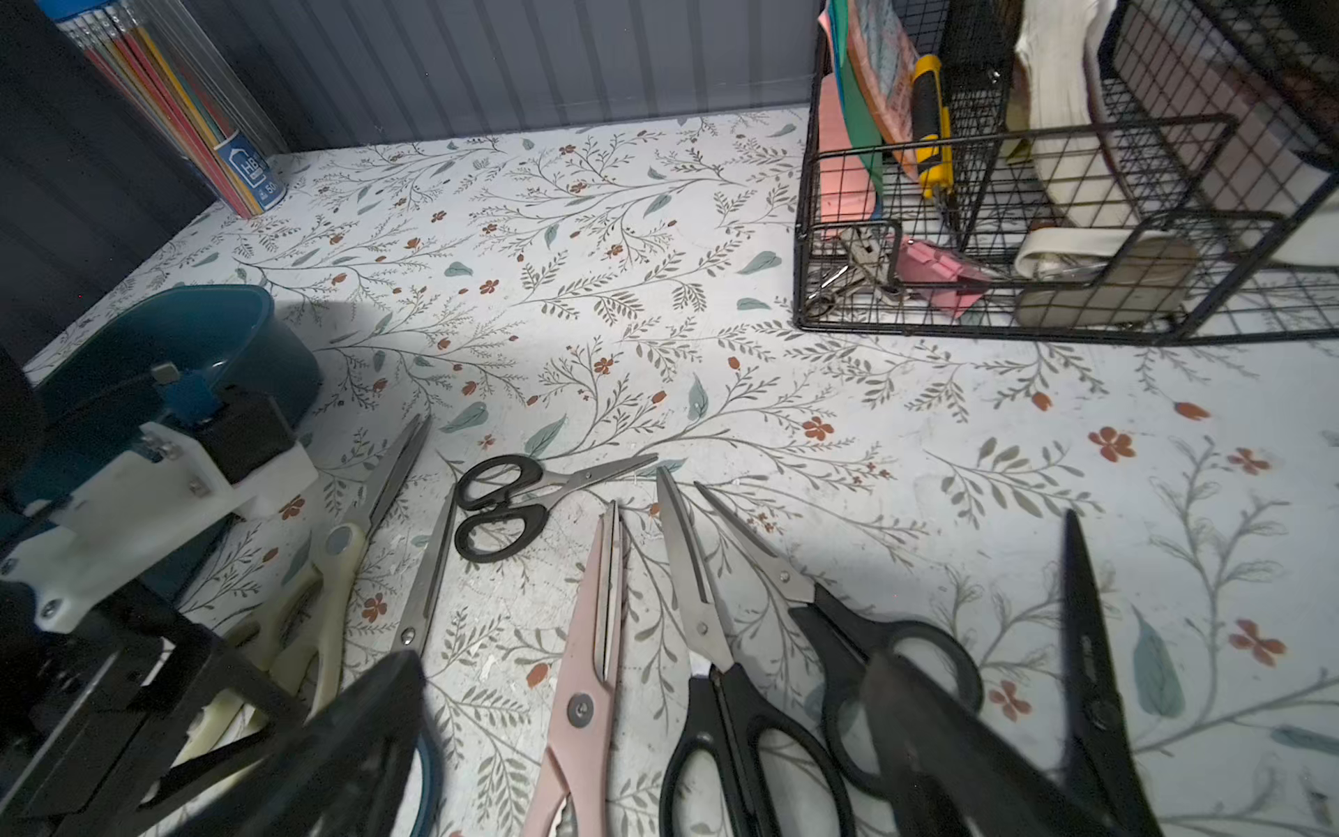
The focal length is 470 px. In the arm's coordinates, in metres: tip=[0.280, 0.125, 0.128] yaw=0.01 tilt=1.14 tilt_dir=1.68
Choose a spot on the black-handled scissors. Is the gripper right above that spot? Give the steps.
Black-handled scissors: pixel (731, 704)
Spot straight below the gripper: (711, 740)
Error right in the image: about 0.008 m
Error up in the image: about 0.011 m
Image right, in the arm's axes = (cos(yaw), sin(yaw)) = (cos(0.01), sin(0.01)) = (1.000, 0.010)
Image up, in the arm's axes = (-sin(yaw), cos(yaw)) = (-0.010, 1.000)
Move = error right * image right + error up * image up = 0.008 * (1.000, 0.010) + 0.011 * (-0.010, 1.000) = (0.008, 0.011) m
Goal = tip + move = (0.280, 0.125) + (0.008, 0.011) = (0.288, 0.136) m
Distance to move = sqrt(0.008^2 + 0.011^2) = 0.014 m
Lined up (within 0.02 m)? 0.014 < 0.02, so yes
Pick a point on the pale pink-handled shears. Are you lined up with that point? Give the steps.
Pale pink-handled shears: pixel (579, 711)
Spot straight below the gripper: (711, 740)
Error right in the image: about -0.057 m
Error up in the image: about 0.011 m
Image right, in the arm's axes = (cos(yaw), sin(yaw)) = (cos(0.01), sin(0.01)) = (1.000, 0.010)
Image up, in the arm's axes = (-sin(yaw), cos(yaw)) = (-0.010, 1.000)
Move = error right * image right + error up * image up = -0.057 * (1.000, 0.010) + 0.011 * (-0.010, 1.000) = (-0.057, 0.010) m
Goal = tip + move = (0.280, 0.125) + (-0.057, 0.010) = (0.223, 0.135) m
Distance to move = sqrt((-0.057)^2 + 0.010^2) = 0.058 m
Lined up (within 0.02 m)? 0.058 >= 0.02, so no
